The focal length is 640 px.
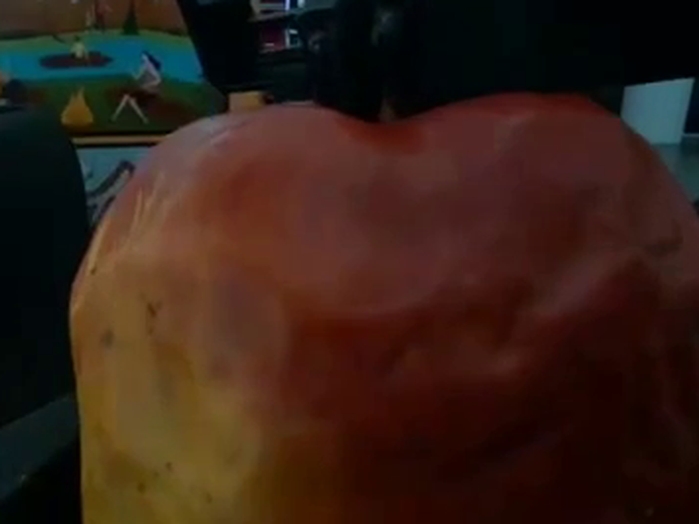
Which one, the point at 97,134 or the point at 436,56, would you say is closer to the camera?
the point at 436,56

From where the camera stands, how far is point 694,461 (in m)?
0.062

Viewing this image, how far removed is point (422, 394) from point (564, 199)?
0.076ft

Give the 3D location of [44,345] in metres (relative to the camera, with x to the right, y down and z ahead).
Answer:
(-0.116, 0.032, 0.233)

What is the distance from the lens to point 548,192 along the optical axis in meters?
0.061

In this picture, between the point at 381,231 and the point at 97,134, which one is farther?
the point at 97,134

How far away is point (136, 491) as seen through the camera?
0.058 meters

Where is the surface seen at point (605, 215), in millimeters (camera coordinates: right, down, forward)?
(24, -4, 62)

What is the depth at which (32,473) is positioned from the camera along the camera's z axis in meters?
0.065

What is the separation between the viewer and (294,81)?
0.174 metres

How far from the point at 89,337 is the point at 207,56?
0.421 feet

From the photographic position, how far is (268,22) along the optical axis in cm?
17.4

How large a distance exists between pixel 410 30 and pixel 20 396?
0.681 ft

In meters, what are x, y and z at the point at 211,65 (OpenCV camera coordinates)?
(-0.038, -0.054, 0.175)

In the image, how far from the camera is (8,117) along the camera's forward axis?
0.735ft

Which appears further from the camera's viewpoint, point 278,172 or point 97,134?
point 97,134

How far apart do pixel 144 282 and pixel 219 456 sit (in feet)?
0.058

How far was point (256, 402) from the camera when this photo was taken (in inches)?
2.11

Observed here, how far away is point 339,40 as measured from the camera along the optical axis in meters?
0.080

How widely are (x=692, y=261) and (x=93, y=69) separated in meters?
0.346

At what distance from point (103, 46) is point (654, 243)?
345mm
